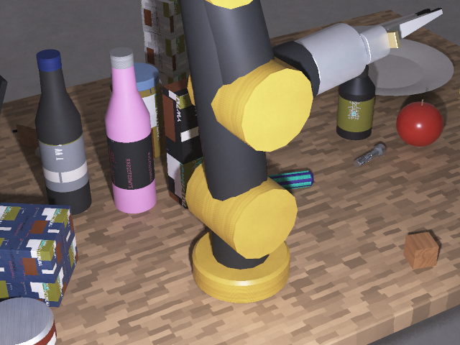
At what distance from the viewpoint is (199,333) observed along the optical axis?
3.085ft

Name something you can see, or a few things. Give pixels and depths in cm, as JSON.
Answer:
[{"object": "bottle", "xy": [356, 107], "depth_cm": 126.1}, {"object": "block", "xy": [420, 250], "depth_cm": 101.5}]

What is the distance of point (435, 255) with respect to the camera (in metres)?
1.025

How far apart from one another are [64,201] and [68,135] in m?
0.104

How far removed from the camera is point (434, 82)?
1428 millimetres

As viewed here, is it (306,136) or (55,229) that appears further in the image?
(306,136)

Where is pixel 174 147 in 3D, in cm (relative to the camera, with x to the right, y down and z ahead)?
(-7.5, -3.4, 110.8)

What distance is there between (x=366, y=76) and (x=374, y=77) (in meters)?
0.216

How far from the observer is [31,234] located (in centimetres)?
96.2

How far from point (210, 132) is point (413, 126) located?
468 mm

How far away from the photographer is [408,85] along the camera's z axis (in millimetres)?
1437

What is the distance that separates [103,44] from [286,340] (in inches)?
103.30

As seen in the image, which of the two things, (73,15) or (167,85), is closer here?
(167,85)

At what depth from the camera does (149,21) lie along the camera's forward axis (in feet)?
4.486

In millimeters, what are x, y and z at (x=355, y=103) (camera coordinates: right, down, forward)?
(193, -106, 1258)

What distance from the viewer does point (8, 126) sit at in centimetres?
134.9

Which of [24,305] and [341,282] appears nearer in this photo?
[24,305]

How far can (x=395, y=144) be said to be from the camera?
1281mm
